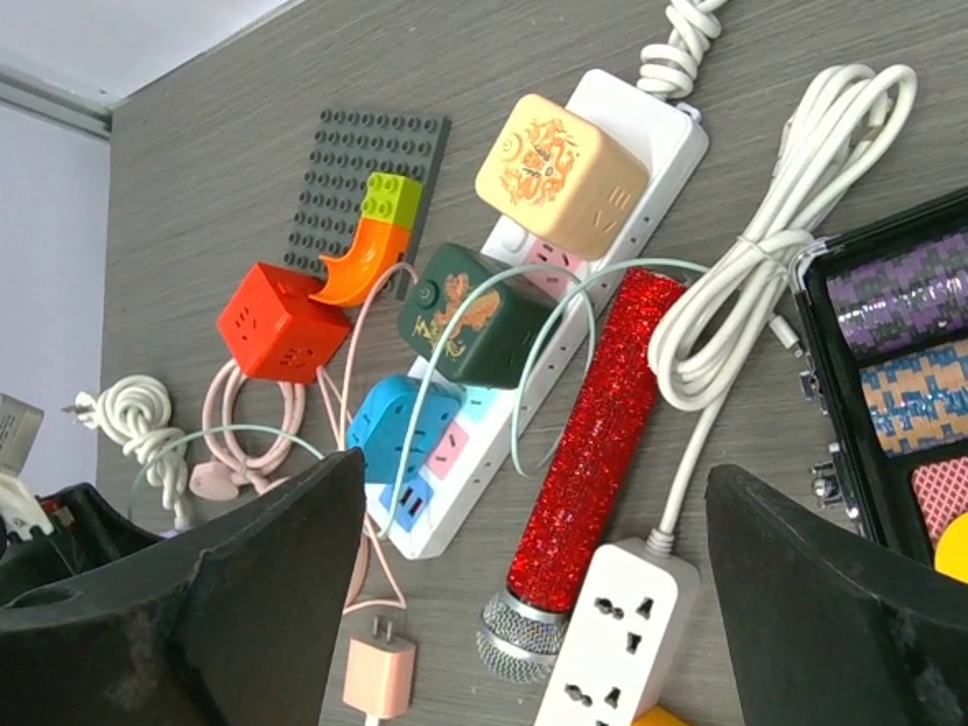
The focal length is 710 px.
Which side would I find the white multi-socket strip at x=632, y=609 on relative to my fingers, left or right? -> Right.
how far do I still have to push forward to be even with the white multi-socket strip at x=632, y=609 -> 6.2 centimetres.
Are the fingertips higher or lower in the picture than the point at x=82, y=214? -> Lower.
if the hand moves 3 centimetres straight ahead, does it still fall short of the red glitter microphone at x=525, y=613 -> Yep.
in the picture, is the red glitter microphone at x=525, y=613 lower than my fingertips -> Yep.
